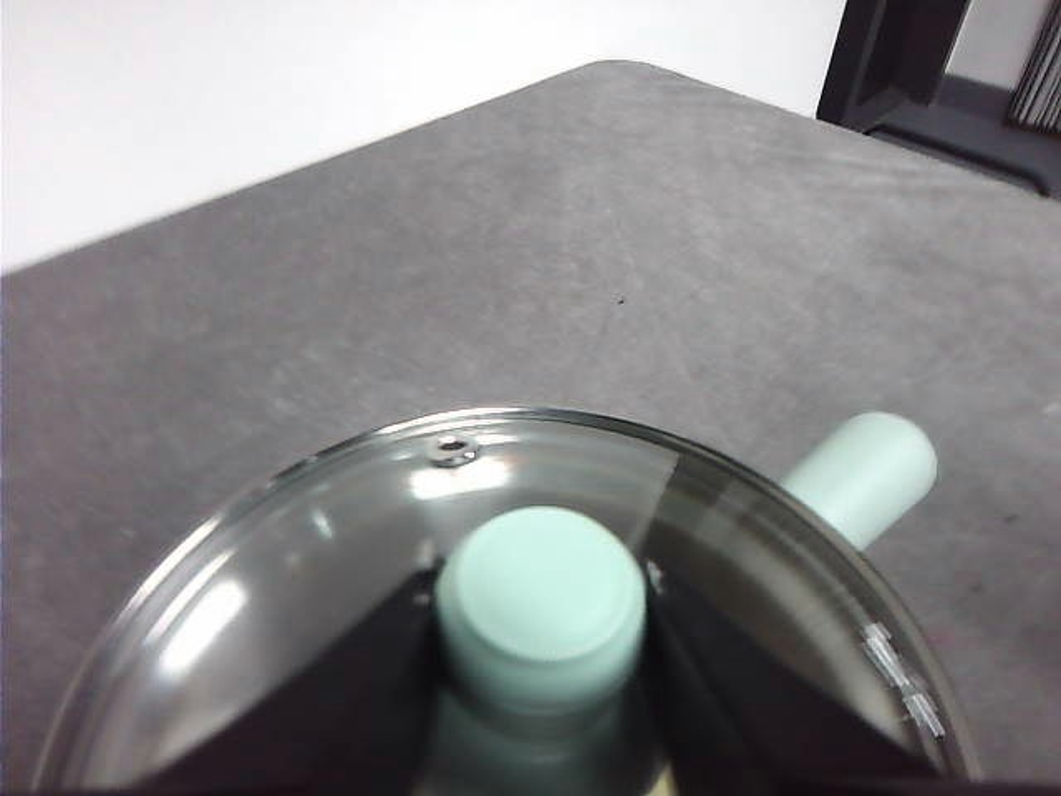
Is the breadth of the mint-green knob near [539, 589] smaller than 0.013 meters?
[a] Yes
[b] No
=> b
